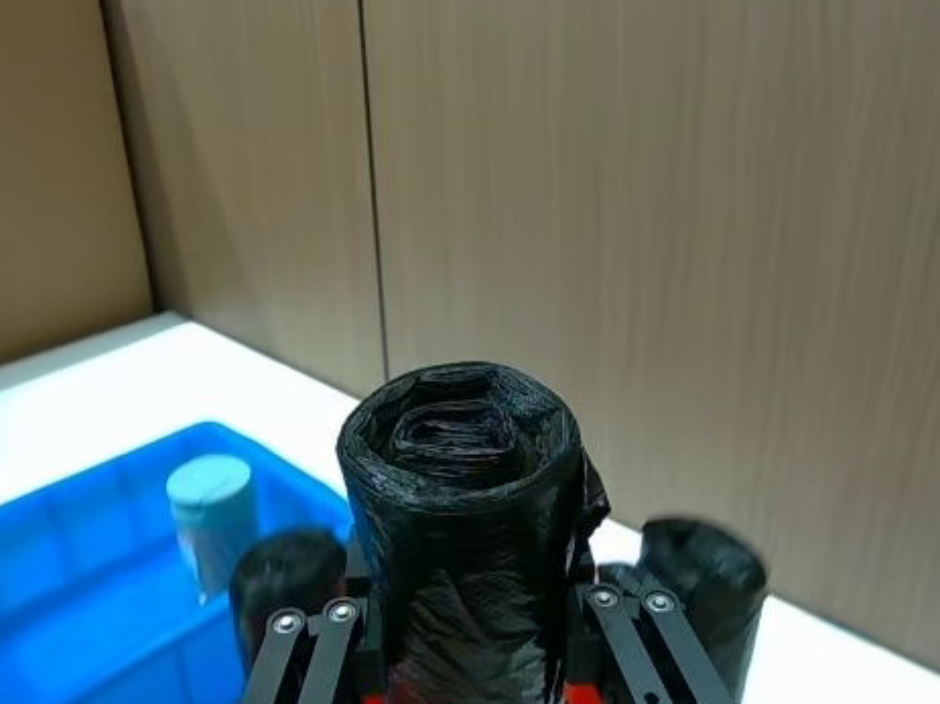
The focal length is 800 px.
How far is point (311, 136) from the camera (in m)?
0.67
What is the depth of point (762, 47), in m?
0.40
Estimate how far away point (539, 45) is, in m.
0.49
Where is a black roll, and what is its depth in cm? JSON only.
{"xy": [478, 496], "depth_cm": 12.2}
